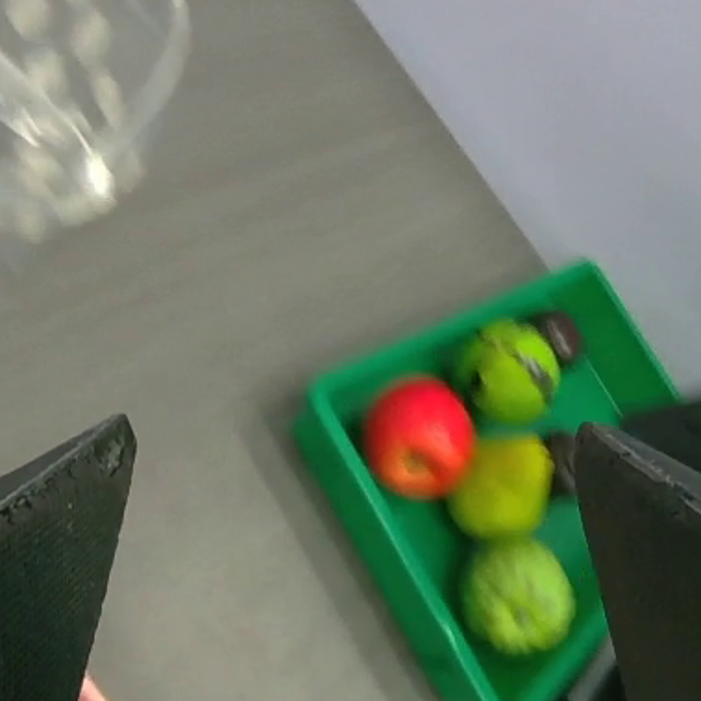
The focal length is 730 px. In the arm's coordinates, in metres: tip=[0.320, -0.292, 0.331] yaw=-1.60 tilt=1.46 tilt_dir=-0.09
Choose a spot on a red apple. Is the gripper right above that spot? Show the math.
Red apple: at (418, 428)
Going straight down, the gripper lands at: (65, 659)
Offset right in the picture ≈ 0.179 m
Offset up in the picture ≈ 0.147 m
Picture right, in the arm's axes = (cos(yaw), sin(yaw)) = (cos(-1.60), sin(-1.60)) = (-0.029, -1.000)
Picture up, in the arm's axes = (-sin(yaw), cos(yaw)) = (1.000, -0.029)
Move = offset right * picture right + offset up * picture up = 0.179 * (-0.029, -1.000) + 0.147 * (1.000, -0.029) = (0.142, -0.183) m
New position = tip + move = (0.320, -0.292) + (0.142, -0.183) = (0.462, -0.475) m
Length of the move = sqrt(0.142^2 + (-0.183)^2) = 0.232 m
Lined up (within 0.02 m)? 0.232 >= 0.02, so no
